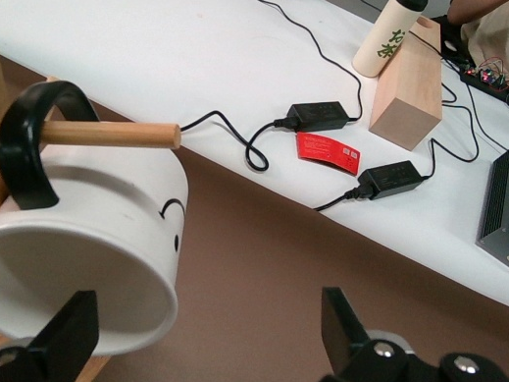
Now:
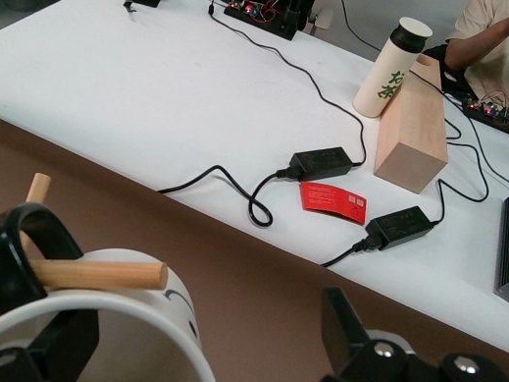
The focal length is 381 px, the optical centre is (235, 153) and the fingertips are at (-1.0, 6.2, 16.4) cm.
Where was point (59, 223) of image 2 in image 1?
[84, 101]
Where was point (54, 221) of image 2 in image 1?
[80, 99]
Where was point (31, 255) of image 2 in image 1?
[54, 119]
